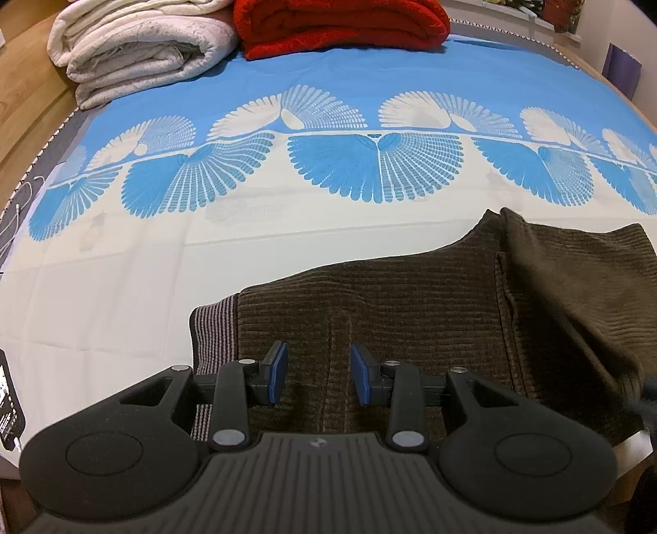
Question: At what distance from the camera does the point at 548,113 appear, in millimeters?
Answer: 495

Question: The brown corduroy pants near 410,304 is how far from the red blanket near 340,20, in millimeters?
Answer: 742

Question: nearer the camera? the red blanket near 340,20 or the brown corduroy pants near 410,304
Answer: brown corduroy pants

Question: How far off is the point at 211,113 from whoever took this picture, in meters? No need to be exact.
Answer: 0.52

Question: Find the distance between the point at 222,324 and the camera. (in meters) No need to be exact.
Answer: 0.24

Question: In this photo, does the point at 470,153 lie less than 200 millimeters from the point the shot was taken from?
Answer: no

